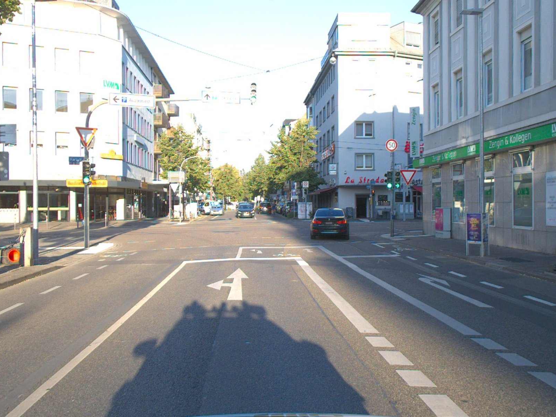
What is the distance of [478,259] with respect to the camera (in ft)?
50.2

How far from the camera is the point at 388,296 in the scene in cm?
988

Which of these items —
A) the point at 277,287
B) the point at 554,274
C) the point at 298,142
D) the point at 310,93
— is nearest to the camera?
the point at 277,287

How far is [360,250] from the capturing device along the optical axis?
19.9 m

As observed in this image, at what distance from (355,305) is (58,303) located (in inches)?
193

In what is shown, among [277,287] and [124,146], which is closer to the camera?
[277,287]

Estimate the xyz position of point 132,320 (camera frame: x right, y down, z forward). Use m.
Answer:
(-1.99, 1.46, 7.64)

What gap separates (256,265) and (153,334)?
7.78 metres

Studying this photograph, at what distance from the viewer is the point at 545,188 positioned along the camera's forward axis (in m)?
17.5

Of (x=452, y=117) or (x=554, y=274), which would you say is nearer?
(x=554, y=274)

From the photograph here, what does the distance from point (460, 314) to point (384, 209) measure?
49.5m

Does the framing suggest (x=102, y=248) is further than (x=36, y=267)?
Yes

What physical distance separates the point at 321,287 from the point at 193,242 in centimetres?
1276

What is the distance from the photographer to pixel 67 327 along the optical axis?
7.46m

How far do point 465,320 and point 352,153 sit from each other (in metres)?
49.9

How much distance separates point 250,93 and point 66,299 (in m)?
15.5

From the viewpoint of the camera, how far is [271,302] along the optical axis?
8.76m

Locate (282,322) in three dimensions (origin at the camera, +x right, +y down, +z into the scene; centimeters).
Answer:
(6, 141, 728)

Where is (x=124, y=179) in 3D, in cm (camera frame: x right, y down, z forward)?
(-1302, -237, 4739)

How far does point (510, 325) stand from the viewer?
764 cm

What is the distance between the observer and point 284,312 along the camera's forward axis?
8089mm

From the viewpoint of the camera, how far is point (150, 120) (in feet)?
201

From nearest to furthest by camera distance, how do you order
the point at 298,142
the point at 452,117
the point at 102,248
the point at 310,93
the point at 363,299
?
1. the point at 363,299
2. the point at 102,248
3. the point at 452,117
4. the point at 298,142
5. the point at 310,93
